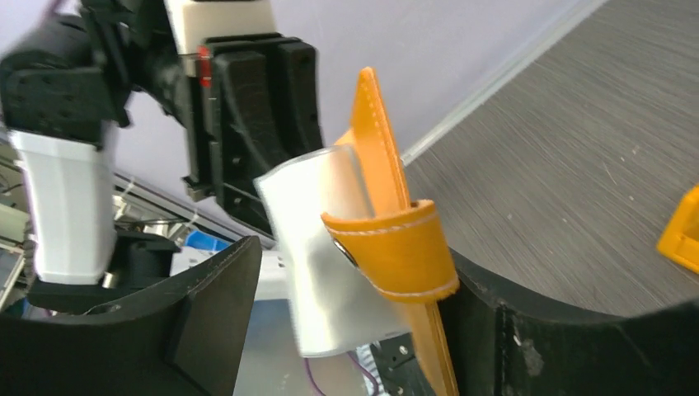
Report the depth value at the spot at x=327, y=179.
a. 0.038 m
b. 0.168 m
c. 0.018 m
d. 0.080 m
b
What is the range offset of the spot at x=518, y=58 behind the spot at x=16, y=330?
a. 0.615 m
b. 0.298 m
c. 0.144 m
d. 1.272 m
a
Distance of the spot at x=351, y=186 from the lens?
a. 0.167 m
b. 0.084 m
a
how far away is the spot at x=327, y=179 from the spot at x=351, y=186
0.012 m
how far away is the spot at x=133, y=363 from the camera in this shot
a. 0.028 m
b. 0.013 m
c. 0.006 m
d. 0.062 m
d
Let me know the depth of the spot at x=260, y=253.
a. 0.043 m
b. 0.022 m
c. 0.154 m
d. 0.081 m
c
